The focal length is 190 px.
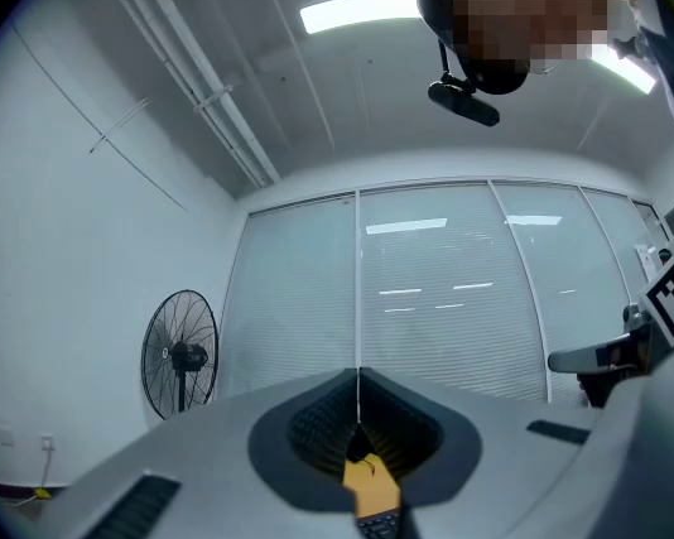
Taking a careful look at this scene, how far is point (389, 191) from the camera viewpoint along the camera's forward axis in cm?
135.4

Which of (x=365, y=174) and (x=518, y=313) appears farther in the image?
(x=365, y=174)

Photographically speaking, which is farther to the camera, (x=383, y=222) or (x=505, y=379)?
(x=383, y=222)

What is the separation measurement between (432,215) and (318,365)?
3.933ft

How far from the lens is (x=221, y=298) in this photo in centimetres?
137.2

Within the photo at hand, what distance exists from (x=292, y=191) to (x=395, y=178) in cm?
86.1

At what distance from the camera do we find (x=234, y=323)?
1.256 meters

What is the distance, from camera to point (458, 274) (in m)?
0.983

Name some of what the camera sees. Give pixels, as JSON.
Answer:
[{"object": "floor fan", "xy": [179, 354]}]

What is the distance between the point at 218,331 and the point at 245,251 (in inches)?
25.56

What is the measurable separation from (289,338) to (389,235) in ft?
2.983

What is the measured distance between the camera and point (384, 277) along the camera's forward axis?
3.636 feet

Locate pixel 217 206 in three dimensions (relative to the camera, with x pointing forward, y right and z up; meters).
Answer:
(1.492, -1.031, 0.547)

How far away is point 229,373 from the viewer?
3.657ft

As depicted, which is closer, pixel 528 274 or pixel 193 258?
pixel 528 274

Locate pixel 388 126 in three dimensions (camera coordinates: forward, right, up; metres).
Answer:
(1.594, 0.470, 1.412)

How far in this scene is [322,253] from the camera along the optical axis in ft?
4.236

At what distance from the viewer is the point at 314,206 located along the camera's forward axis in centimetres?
148.7
